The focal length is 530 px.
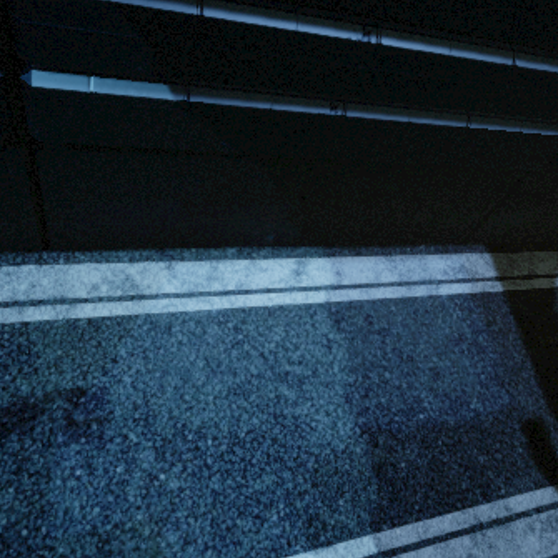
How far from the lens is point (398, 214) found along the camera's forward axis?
292 inches

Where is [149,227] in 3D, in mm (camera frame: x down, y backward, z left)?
(-674, -6867, 1542)

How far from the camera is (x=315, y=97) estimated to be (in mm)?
4999

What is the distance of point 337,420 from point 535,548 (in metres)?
2.89

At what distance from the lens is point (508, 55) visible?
4645mm

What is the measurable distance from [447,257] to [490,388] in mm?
2132

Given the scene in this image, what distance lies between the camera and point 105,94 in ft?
14.9

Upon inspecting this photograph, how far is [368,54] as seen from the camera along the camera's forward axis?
4405 millimetres

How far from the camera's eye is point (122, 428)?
6.40 metres

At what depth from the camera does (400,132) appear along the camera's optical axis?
544 centimetres

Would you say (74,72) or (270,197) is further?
(270,197)

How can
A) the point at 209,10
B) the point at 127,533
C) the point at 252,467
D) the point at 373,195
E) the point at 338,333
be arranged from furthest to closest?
the point at 338,333 → the point at 373,195 → the point at 252,467 → the point at 127,533 → the point at 209,10

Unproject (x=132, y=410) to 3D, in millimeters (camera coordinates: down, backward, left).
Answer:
(1371, -6498, 1530)

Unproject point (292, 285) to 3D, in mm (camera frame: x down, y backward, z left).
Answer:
(62, -7614, -221)

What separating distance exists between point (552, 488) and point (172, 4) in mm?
7277

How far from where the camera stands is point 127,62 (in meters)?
4.27

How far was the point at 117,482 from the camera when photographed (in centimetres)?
617

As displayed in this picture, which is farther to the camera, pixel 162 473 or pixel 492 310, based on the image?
pixel 492 310

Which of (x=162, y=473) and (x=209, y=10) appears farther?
(x=162, y=473)

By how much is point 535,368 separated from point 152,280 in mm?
5654

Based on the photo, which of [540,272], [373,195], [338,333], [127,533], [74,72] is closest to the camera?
[74,72]

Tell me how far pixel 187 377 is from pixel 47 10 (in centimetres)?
425

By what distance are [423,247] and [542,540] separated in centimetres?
420
